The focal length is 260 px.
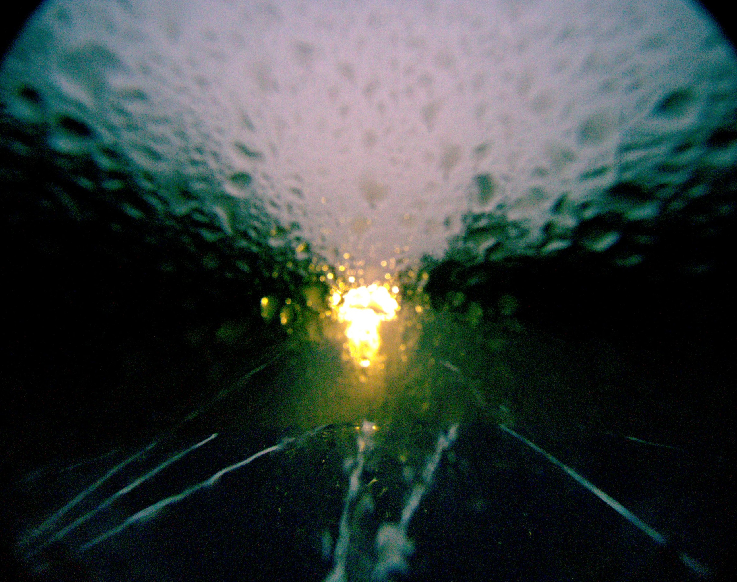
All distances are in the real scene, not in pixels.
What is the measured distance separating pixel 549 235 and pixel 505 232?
17.0 m

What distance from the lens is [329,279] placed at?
50470 mm

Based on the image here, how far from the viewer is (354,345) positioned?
791cm

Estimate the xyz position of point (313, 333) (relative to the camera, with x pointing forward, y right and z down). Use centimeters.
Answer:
(1063, -231, 162)

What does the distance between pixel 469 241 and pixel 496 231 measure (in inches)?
204

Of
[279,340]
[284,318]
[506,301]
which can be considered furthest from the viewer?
[284,318]

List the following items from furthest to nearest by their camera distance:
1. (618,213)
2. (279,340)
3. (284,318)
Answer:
(284,318)
(618,213)
(279,340)

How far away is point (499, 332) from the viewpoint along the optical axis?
9.87m

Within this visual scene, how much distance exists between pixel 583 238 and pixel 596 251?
0.96 metres

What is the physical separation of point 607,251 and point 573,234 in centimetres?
188

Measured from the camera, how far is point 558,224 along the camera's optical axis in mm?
13490

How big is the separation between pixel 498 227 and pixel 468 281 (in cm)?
727

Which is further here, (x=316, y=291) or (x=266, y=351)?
(x=316, y=291)

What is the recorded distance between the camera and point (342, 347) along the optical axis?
7802 mm

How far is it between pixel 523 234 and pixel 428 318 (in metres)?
22.9

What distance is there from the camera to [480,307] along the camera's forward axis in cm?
1978

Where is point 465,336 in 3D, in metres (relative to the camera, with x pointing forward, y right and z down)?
(8.91, 3.28, 1.48)

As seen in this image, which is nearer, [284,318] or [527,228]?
[284,318]

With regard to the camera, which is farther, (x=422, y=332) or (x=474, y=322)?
(x=474, y=322)

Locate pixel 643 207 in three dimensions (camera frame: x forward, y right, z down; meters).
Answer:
(10.61, 11.21, -3.54)

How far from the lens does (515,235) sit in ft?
103

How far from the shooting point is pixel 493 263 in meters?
26.2

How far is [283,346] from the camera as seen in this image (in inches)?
335
